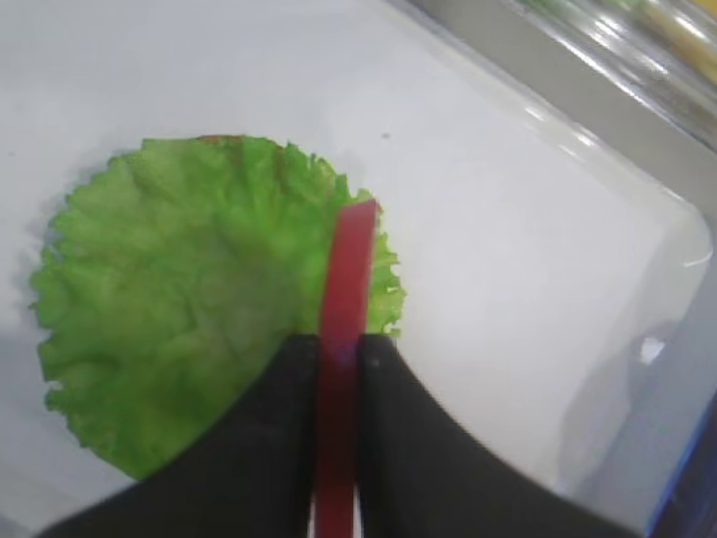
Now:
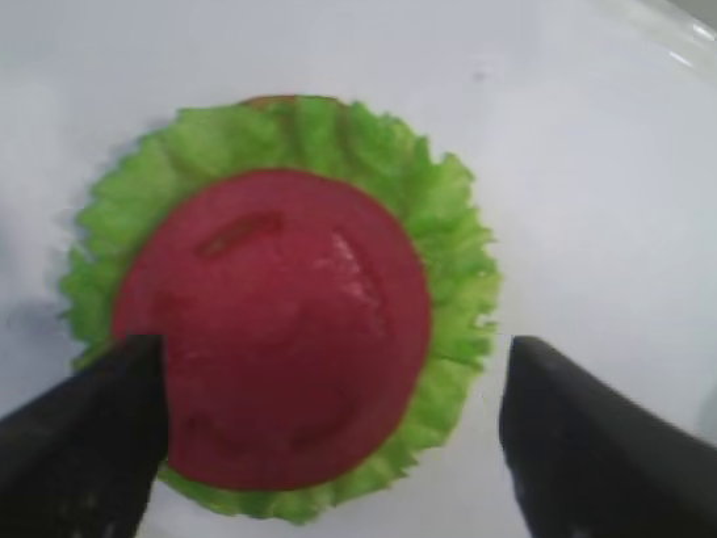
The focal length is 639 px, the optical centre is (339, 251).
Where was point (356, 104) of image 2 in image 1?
[289, 145]
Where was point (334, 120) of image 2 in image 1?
[272, 156]
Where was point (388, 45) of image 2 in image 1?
[318, 102]
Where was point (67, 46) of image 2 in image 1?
[49, 82]
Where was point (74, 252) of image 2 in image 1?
[46, 251]
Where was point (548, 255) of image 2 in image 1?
[441, 278]
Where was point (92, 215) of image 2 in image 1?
[65, 219]
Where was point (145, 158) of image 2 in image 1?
[113, 176]
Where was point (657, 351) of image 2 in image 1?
[526, 361]
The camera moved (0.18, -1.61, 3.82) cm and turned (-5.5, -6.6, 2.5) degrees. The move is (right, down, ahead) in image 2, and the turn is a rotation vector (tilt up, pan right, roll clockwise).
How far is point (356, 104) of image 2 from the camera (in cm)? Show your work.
Same point in image 1: (289, 145)
Lens distortion: small
Without the rotation = (289, 145) rotated by (5.5, 6.6, -2.5) degrees = (356, 82)
Shift in y = 82 - 104 = -22 px
Pixels from centre = 82 - 251 = -169 px
Depth = (focal length * move down - pixels from centre * move ahead) / shift = (639 * (-1.61) - (-169) * 3.82) / (-22) = (-1028.79 - (-645.58)) / (-22) = -383.21 / (-22) = 17.4 cm
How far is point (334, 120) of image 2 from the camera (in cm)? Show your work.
Same point in image 1: (272, 156)
Lens distortion: small
Without the rotation = (272, 156) rotated by (5.5, 6.6, -2.5) degrees = (340, 94)
Shift in y = 94 - 120 = -26 px
Pixels from centre = 94 - 251 = -157 px
Depth = (focal length * move down - pixels from centre * move ahead) / shift = (639 * (-1.61) - (-157) * 3.82) / (-26) = (-1028.79 - (-599.74)) / (-26) = -429.05 / (-26) = 16.5 cm
